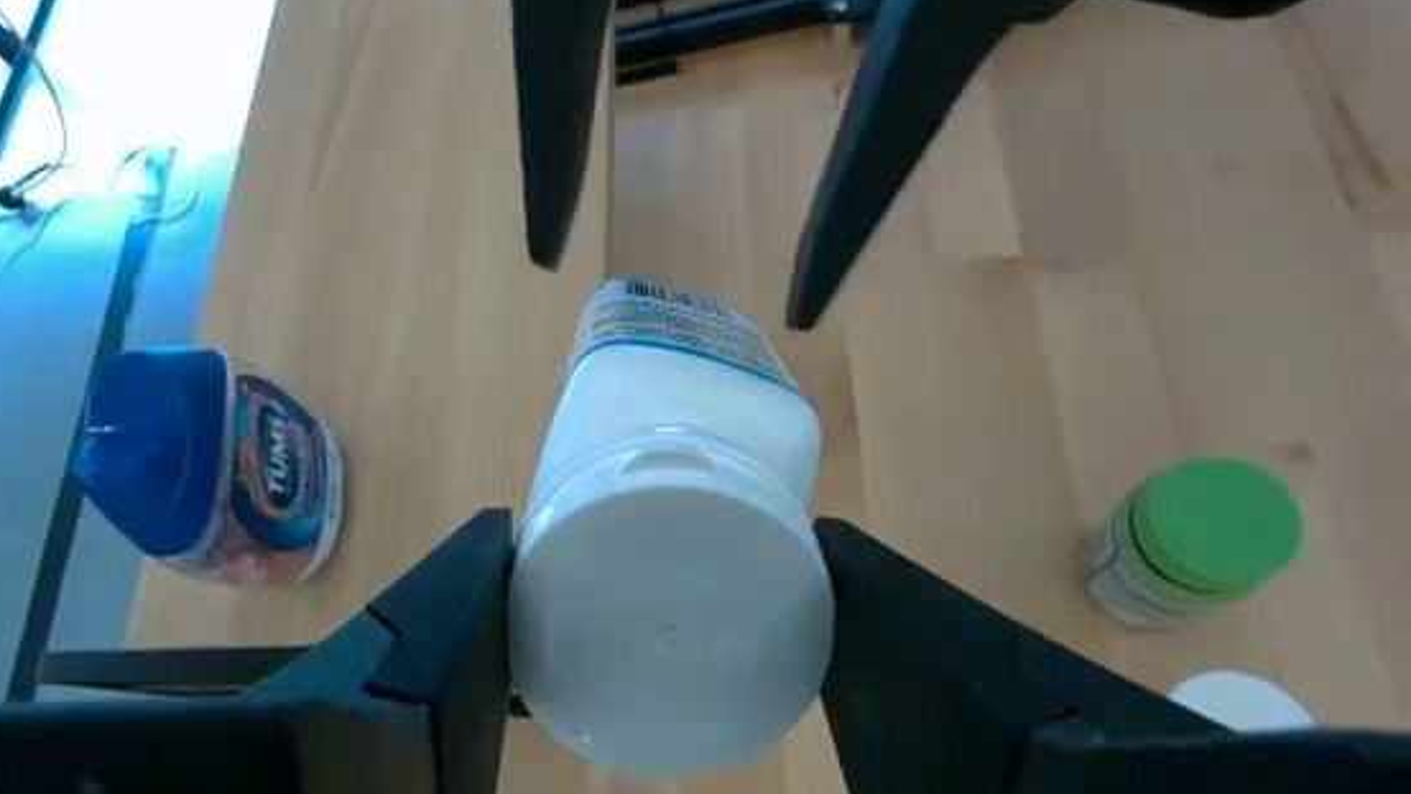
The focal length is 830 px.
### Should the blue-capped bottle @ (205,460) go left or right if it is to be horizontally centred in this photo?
Right

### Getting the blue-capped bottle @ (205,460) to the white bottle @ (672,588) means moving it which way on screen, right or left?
Right

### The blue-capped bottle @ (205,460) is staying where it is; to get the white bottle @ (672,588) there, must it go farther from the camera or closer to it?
Farther

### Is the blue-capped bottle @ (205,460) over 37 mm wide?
Yes

